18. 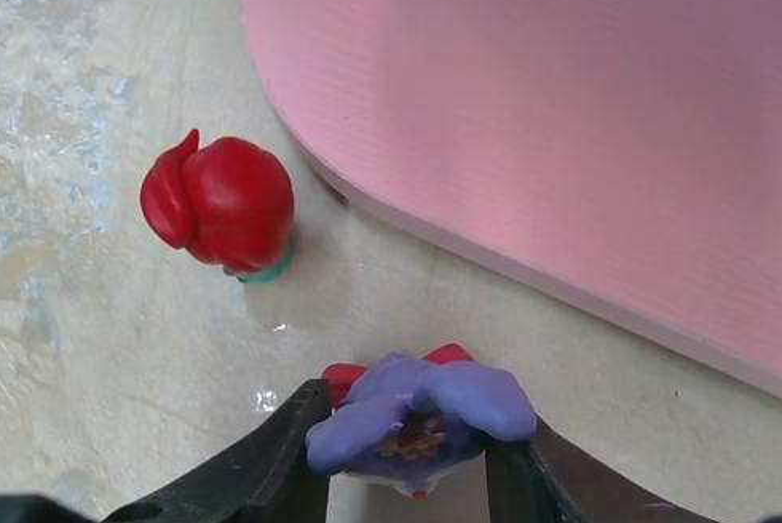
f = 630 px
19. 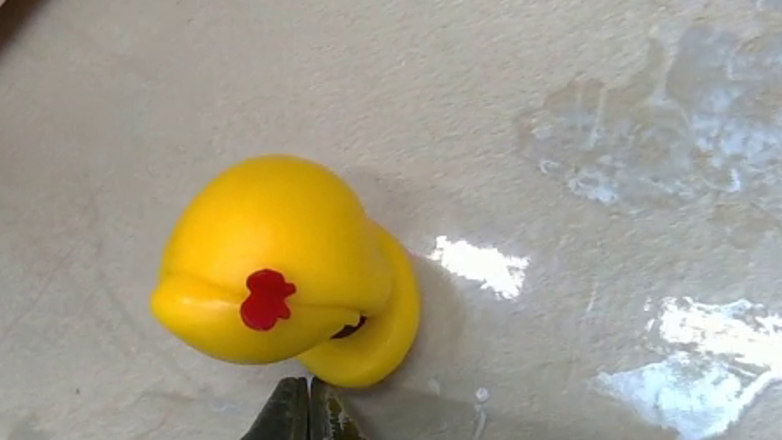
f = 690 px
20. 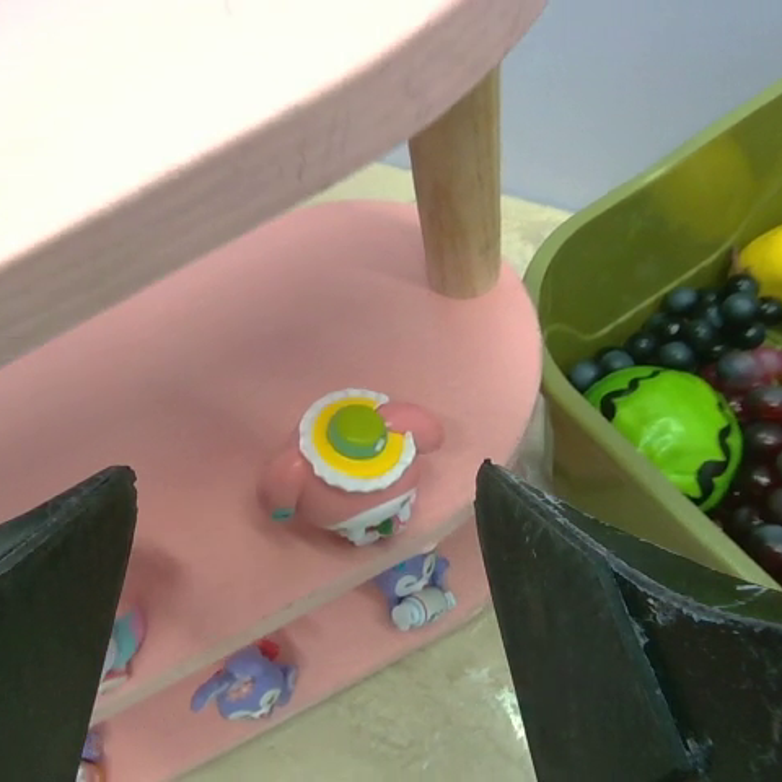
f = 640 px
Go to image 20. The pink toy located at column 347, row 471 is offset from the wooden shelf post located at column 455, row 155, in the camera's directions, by 4 cm to the left, 10 cm down and 3 cm back.
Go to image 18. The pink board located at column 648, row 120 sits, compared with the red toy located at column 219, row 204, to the right in the photo.
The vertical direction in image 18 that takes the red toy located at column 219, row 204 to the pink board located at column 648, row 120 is up.
